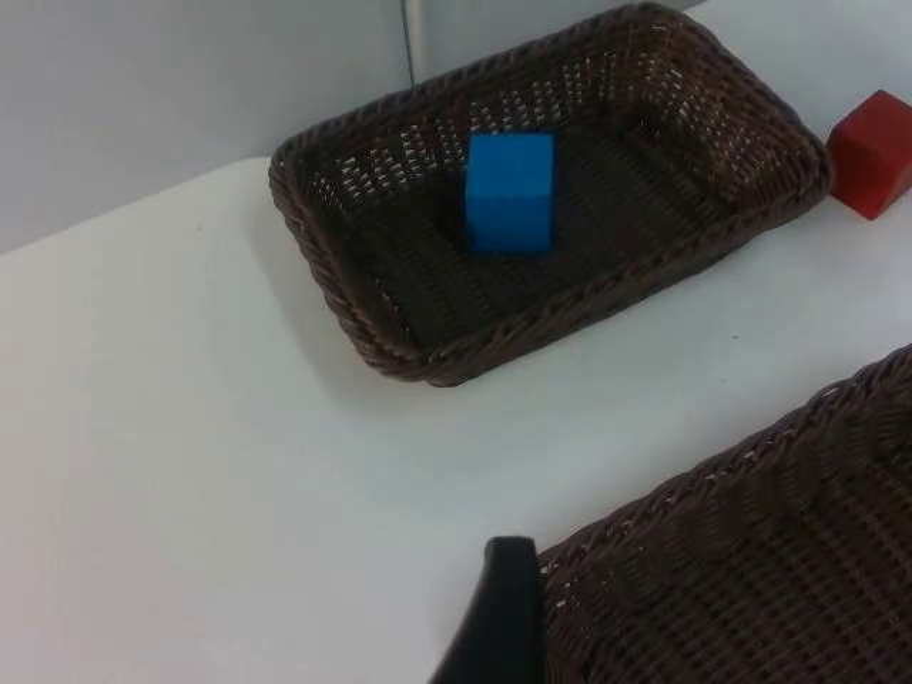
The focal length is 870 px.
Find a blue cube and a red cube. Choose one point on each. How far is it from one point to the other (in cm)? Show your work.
Blue cube: pixel (510, 164), depth ≈ 50.5 cm
Red cube: pixel (869, 146), depth ≈ 52.8 cm
Offset in the image plane ≈ 21.6 cm
Depth offset = 52.8 - 50.5 = 2.3 cm
Total distance = √(offset in the image plane² + depth offset²) = √(21.6² + 2.3²) = 21.7 cm
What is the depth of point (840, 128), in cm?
53.6
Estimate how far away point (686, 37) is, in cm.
56.0
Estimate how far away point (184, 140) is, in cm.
58.1
